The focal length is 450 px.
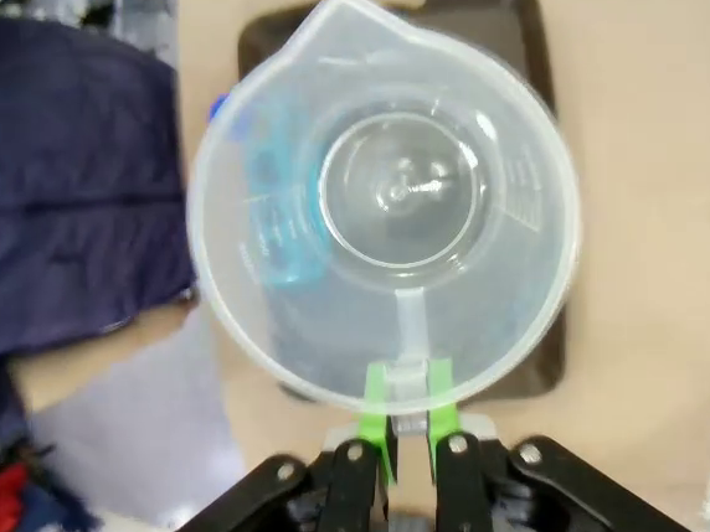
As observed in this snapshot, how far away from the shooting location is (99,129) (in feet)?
1.357

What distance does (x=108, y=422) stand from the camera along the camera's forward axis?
184.2cm

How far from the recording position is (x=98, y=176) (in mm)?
420

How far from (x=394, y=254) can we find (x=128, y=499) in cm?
246.6

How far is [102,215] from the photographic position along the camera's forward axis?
1.416 ft

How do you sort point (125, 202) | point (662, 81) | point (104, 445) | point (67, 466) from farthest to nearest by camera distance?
1. point (67, 466)
2. point (104, 445)
3. point (125, 202)
4. point (662, 81)

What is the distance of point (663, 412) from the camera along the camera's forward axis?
390 millimetres

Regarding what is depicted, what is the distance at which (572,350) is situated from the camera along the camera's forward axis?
404mm

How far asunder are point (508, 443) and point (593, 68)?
1.277 feet

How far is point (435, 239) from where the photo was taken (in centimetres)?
18.5

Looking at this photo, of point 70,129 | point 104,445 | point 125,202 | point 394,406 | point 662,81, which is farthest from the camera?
point 104,445

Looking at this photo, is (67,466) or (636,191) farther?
(67,466)

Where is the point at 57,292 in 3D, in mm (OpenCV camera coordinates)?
(-308, 26, 396)

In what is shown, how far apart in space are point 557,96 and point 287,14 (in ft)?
0.872

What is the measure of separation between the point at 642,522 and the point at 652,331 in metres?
0.397

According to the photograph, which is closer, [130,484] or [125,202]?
[125,202]

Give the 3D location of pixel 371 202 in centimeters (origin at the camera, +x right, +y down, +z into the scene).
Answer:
(0.7, -2.6, 18.4)

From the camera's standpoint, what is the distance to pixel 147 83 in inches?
18.68

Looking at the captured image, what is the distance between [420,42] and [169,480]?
220.5cm

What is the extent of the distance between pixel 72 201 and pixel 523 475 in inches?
18.20

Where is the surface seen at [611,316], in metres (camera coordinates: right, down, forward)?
(0.249, 0.050, 0.389)

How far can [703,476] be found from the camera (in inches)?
15.29

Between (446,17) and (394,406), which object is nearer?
(394,406)
